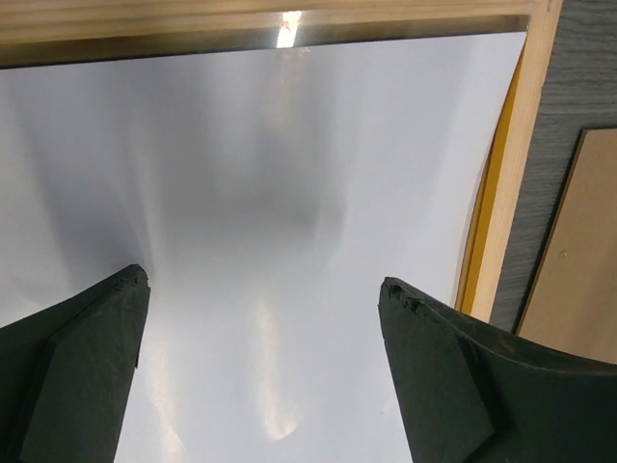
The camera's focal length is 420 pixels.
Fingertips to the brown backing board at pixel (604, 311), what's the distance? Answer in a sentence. The gap between the jaw tips and the brown backing board at pixel (604, 311) is about 11.2 in.
